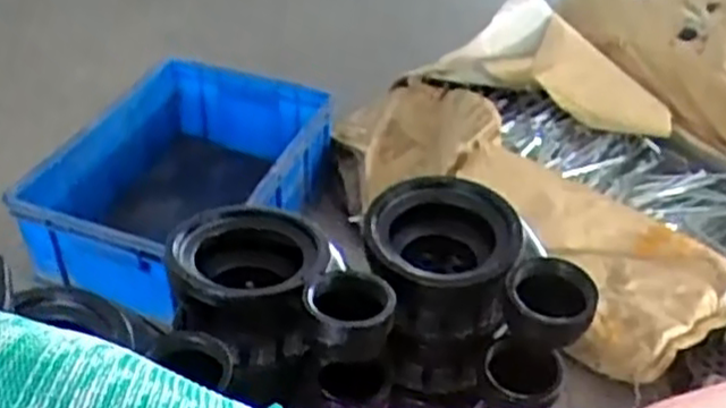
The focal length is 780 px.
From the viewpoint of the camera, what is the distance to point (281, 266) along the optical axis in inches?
28.84

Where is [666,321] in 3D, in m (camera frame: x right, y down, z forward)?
(0.347, 0.134, 0.899)

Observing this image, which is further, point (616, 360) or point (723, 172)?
point (723, 172)

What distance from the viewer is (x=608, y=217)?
3.414 feet

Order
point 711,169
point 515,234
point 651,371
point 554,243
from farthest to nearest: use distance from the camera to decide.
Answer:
1. point 711,169
2. point 554,243
3. point 651,371
4. point 515,234

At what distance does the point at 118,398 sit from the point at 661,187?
108.5cm

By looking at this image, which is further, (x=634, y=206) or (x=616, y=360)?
(x=634, y=206)

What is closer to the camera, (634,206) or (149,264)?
(149,264)

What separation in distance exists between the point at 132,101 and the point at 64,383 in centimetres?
98.7

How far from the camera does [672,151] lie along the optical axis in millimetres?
1199

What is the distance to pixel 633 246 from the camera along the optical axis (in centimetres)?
100.3

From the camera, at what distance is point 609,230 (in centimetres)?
101.8

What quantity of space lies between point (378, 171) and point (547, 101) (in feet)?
0.89

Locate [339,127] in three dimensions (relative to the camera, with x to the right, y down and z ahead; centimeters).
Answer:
(-3.4, -11.3, 113.8)

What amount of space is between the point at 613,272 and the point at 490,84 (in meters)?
0.39

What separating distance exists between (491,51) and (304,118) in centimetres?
30.1

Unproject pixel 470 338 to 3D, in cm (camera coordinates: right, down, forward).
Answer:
(10.1, 12.7, 73.7)

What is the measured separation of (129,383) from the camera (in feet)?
0.54

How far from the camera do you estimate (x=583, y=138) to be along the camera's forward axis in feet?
3.89

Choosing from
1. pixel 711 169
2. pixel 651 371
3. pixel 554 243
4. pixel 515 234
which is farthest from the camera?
pixel 711 169

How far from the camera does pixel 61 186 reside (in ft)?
3.13

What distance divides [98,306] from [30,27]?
987 millimetres

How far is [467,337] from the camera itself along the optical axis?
2.417ft
